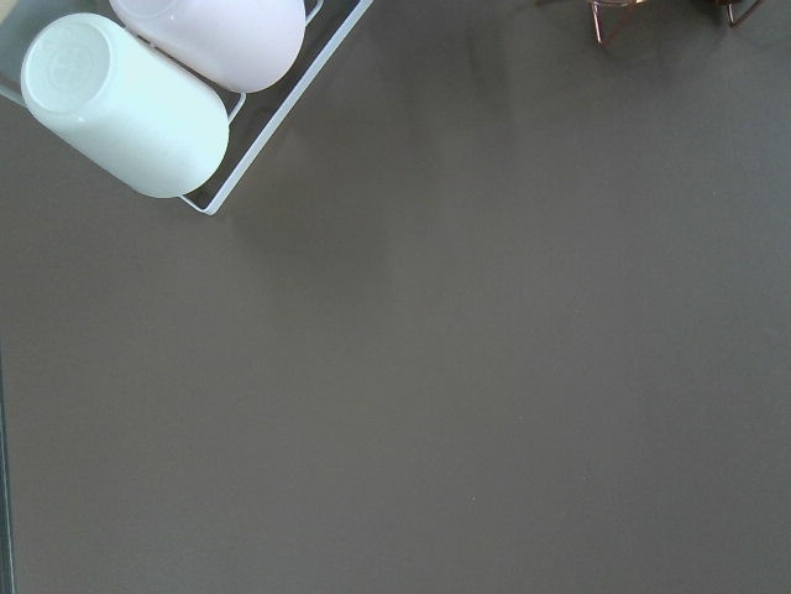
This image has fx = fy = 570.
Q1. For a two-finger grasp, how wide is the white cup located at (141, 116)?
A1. Around 5.8 centimeters

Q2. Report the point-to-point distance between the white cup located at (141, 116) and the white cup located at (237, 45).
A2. Around 5.9 centimeters

